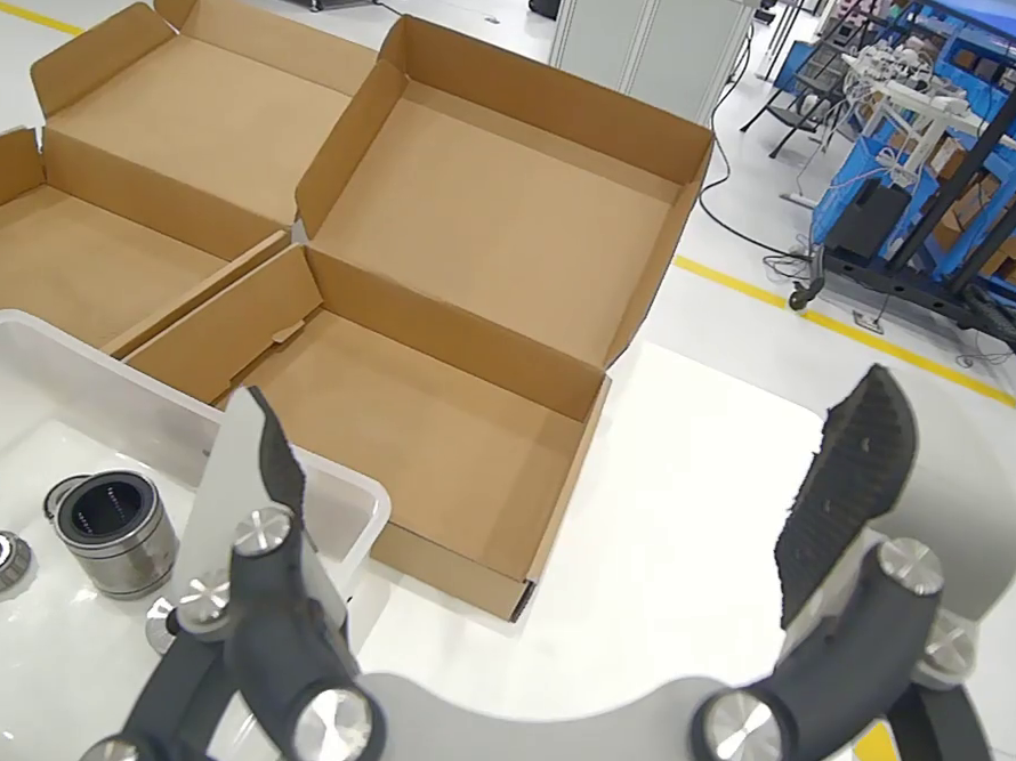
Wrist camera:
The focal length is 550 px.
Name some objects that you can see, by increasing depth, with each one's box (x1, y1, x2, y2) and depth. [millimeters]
1. metal cylindrical bearing: [54, 471, 178, 599], 325 mm
2. open brown cardboard box: [129, 17, 711, 617], 513 mm

